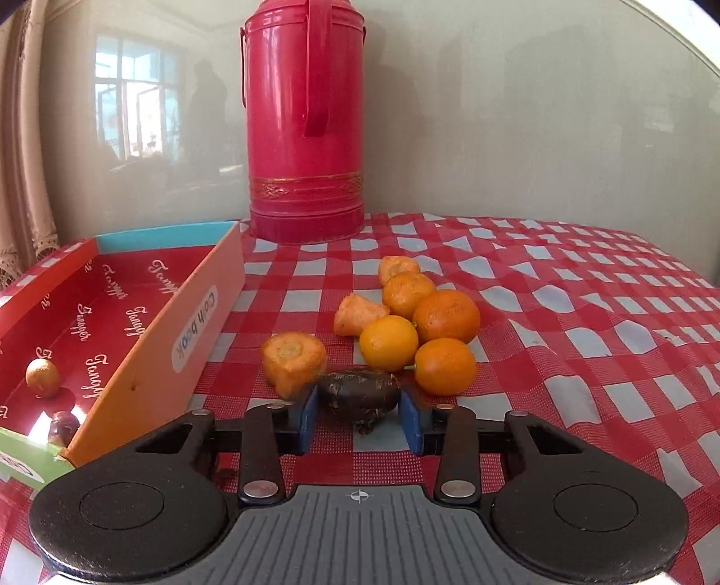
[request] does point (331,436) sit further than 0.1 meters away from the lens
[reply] yes
